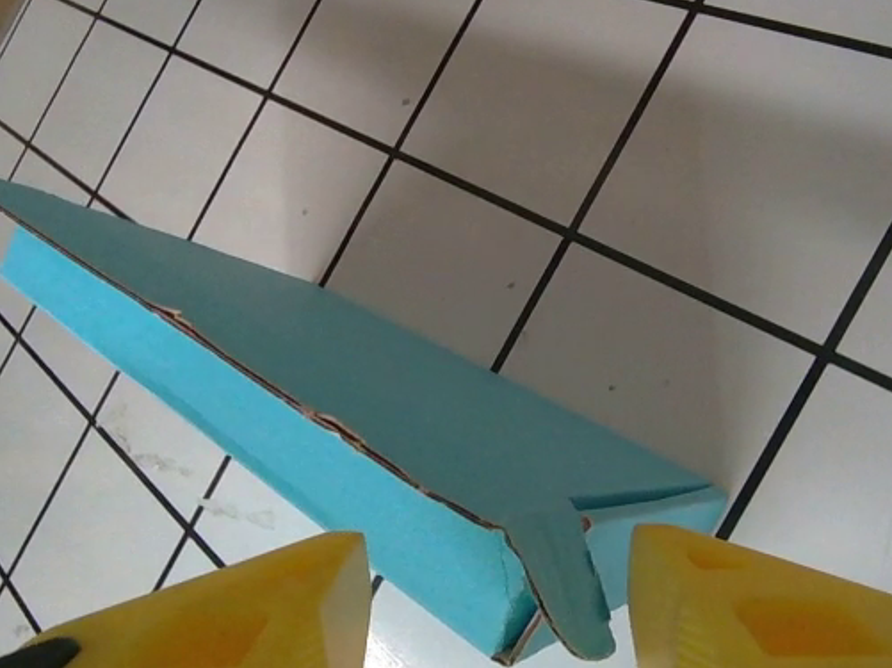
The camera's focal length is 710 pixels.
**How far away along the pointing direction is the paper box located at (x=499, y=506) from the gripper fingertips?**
1.6cm

